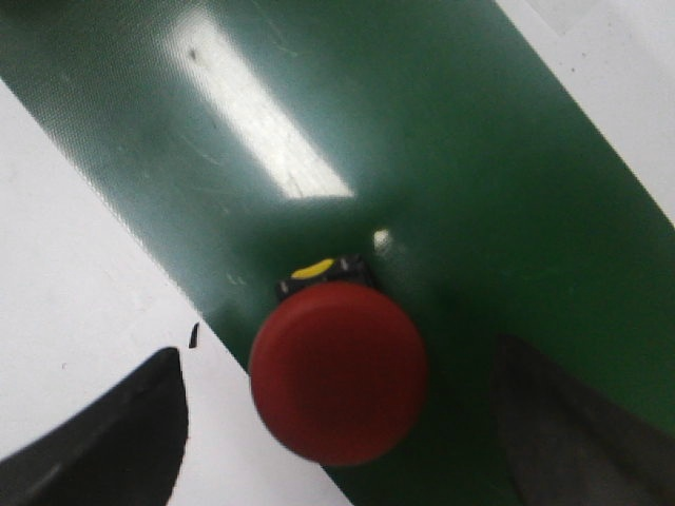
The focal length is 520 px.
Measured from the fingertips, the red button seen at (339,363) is 0.5 centimeters away.
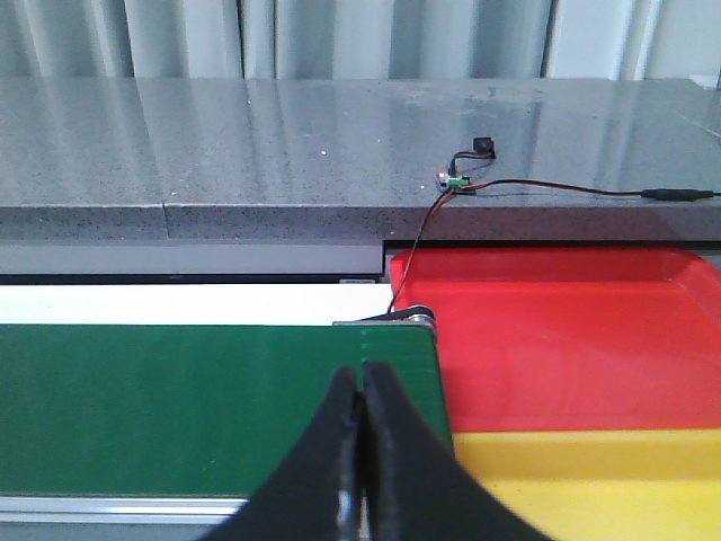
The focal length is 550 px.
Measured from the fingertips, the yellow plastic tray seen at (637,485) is 33.9 centimeters away.
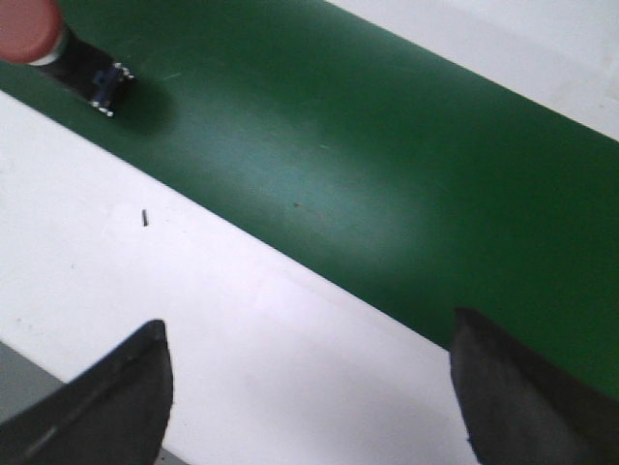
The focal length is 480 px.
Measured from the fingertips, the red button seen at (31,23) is 18.2 centimeters away.
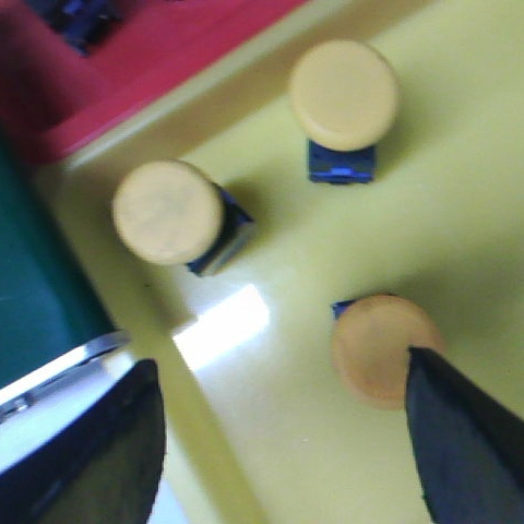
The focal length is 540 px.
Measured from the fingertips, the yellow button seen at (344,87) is 11.3 centimeters away.
